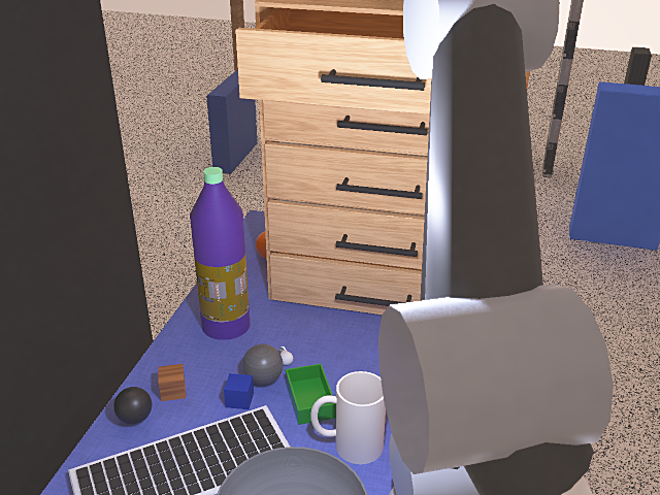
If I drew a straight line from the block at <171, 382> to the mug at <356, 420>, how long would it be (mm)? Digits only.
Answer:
318
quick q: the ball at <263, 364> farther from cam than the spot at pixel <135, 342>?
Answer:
No.
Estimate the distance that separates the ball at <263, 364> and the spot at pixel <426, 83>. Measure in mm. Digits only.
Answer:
503
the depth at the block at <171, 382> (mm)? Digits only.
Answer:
1164
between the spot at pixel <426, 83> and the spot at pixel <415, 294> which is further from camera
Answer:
spot at pixel <415, 294>
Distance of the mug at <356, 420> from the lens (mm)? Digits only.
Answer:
1027
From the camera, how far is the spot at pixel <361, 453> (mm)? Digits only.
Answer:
1060
